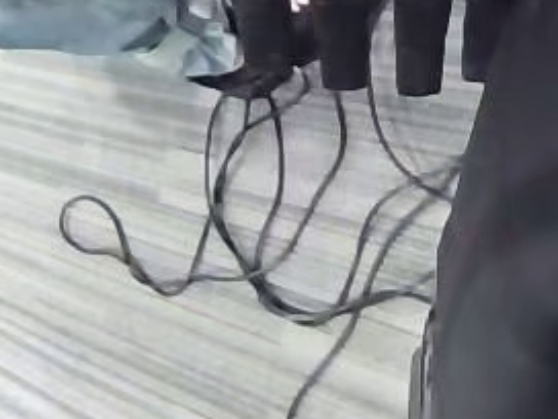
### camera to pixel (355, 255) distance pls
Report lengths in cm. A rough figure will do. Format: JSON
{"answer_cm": 74}

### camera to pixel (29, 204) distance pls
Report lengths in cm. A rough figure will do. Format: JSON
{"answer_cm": 108}

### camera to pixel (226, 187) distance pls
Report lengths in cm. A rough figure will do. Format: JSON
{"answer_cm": 85}

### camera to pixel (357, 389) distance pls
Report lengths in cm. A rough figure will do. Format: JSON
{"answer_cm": 75}

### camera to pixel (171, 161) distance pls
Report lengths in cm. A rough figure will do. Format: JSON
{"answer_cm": 90}

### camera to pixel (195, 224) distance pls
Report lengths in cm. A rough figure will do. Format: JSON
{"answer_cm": 88}

